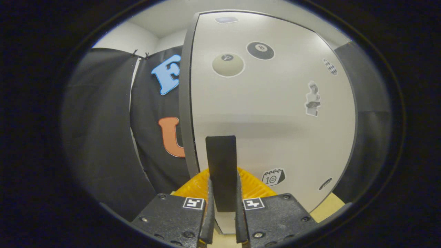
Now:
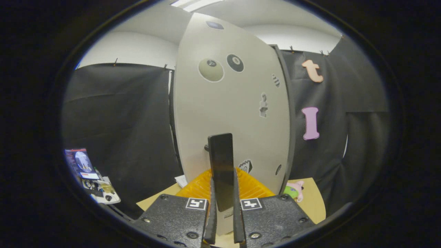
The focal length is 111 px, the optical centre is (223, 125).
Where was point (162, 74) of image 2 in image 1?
[127, 61]
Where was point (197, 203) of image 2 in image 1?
on the gripper
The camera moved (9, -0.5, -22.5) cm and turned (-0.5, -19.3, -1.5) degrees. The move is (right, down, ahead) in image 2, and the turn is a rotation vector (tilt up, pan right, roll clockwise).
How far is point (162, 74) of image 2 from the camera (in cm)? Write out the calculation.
Same point in image 1: (127, 61)
Lens distortion: too large to triangulate
Estimated depth ≈ 98.7 cm
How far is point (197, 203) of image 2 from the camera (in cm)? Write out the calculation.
Same point in image 1: it moves with the camera, so can't triangulate
Estimated depth ≈ 5.8 cm
